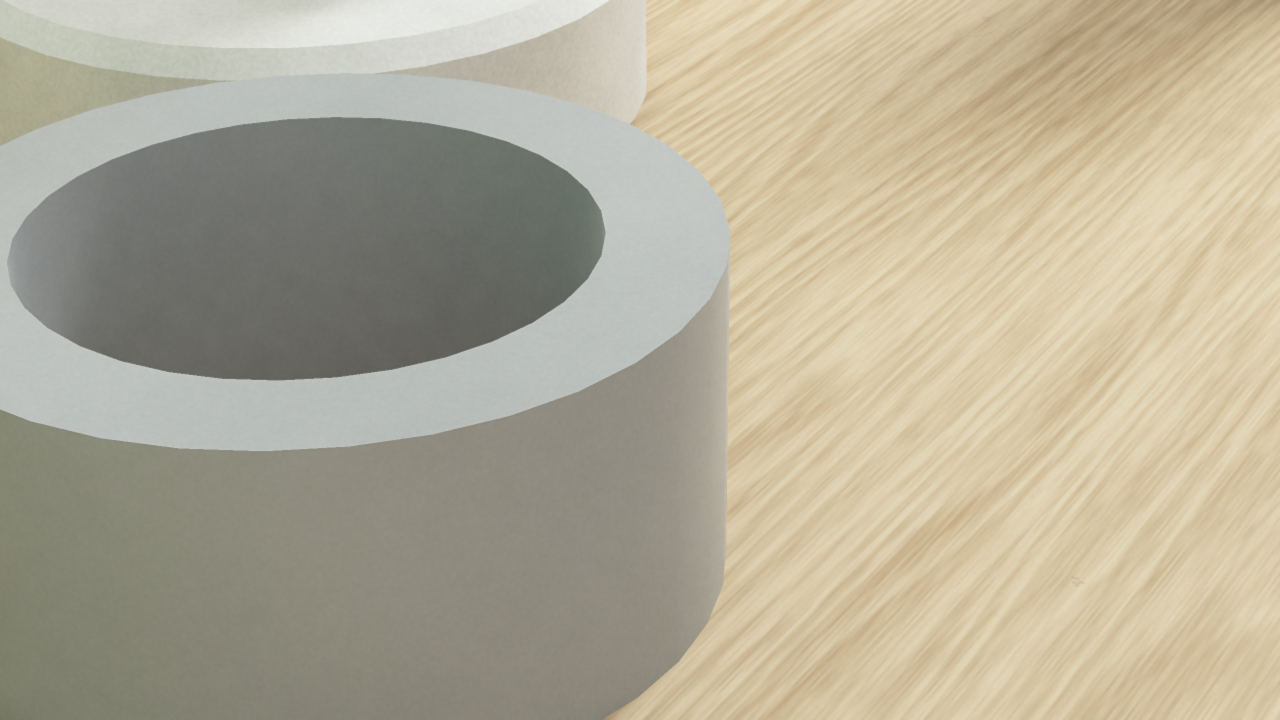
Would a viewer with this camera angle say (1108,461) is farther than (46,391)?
Yes

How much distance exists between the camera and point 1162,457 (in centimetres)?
38.6

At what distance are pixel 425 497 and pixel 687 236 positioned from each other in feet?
0.194

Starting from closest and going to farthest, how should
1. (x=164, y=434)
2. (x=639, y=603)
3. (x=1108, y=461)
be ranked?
(x=164, y=434), (x=639, y=603), (x=1108, y=461)

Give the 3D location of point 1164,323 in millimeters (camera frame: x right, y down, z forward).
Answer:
(83, -6, 423)

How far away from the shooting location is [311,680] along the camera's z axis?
31.0cm

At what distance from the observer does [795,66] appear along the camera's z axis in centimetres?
51.6

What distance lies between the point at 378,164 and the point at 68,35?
88mm

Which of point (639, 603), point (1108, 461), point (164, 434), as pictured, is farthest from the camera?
point (1108, 461)

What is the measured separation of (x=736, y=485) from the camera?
380 mm

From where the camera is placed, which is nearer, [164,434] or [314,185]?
[164,434]

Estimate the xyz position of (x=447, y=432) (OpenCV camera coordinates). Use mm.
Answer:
(-22, 8, 299)

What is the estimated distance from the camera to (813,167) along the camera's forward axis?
475 millimetres

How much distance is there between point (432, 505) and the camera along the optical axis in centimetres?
30.2

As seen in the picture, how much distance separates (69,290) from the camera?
0.362 m

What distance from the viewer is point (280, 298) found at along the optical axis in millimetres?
388

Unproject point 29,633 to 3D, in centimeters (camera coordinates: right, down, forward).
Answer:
(-7.3, 3.3, 31.8)

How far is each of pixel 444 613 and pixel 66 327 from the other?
0.084 metres

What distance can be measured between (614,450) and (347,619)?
3.7 cm

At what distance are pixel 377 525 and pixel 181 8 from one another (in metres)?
0.173

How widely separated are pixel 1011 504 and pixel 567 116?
0.272ft

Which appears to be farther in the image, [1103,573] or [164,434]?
[1103,573]

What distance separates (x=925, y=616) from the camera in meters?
0.351
